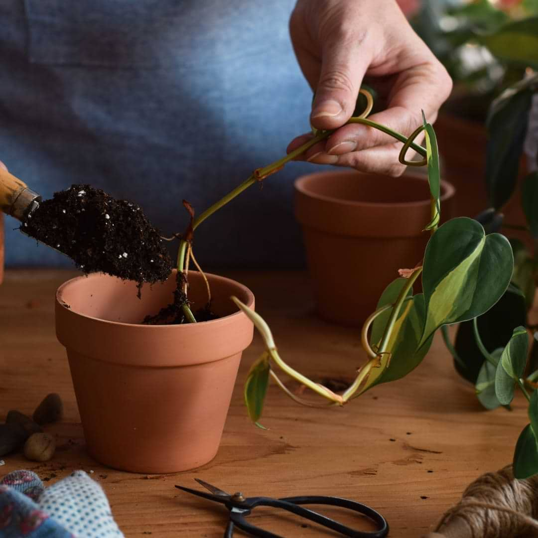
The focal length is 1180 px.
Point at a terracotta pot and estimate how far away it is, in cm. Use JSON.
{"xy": [151, 370], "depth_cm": 69.0}
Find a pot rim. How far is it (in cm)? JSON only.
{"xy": [152, 327], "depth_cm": 67.8}
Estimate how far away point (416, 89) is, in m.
0.857
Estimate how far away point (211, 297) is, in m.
0.775
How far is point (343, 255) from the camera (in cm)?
96.1
